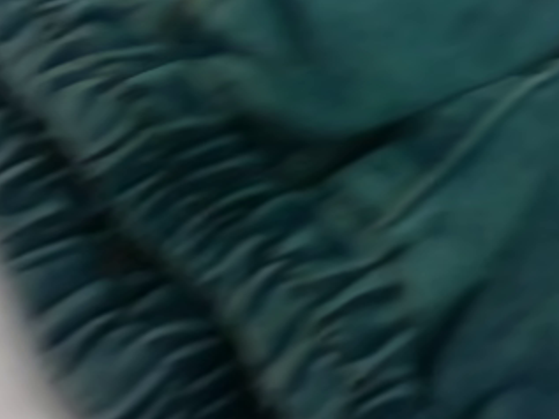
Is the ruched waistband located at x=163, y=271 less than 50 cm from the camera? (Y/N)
Y
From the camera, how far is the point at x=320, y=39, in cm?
27.1 cm
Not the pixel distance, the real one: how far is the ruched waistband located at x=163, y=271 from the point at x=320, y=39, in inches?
3.1 in
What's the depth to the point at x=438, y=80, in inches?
11.1 in
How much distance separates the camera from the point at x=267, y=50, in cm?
26.0 cm
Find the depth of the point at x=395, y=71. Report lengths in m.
0.277 m
